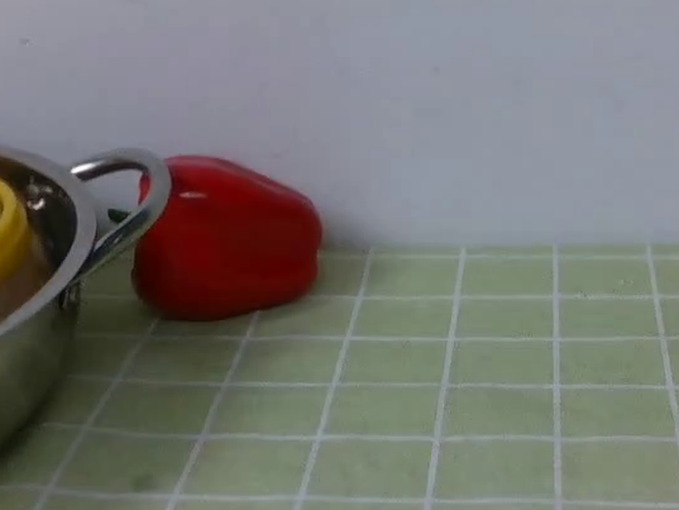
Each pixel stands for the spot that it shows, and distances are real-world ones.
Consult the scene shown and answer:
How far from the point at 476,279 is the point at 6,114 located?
253 mm

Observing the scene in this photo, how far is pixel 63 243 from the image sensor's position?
50.1 cm

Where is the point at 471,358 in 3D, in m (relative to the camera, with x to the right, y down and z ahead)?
(0.058, 0.046, 0.502)

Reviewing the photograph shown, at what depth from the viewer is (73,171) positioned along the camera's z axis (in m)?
0.549

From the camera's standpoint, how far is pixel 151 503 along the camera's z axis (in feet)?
1.411

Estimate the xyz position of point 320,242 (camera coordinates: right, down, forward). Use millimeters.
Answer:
(-10, -7, 618)

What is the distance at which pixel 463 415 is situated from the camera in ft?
1.516

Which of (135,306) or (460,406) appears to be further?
(135,306)

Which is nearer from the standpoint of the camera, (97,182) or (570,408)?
(570,408)

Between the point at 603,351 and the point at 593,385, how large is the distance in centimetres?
3.0

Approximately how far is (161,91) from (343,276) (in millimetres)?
128

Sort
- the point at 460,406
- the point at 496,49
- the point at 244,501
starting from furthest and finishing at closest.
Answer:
the point at 496,49 > the point at 460,406 > the point at 244,501

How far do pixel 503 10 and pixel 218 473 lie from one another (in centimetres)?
25.4

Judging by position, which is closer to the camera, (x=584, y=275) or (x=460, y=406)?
(x=460, y=406)

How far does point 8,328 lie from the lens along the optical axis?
0.413 meters

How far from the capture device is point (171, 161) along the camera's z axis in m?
0.551

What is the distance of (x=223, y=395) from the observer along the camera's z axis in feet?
1.628

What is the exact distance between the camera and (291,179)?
0.602 m

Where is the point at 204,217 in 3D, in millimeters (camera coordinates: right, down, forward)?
(-61, -17, 531)

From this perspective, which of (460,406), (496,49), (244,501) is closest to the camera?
(244,501)

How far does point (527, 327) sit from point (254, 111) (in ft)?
0.583

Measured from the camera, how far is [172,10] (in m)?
0.569

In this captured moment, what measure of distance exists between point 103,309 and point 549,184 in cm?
23.2
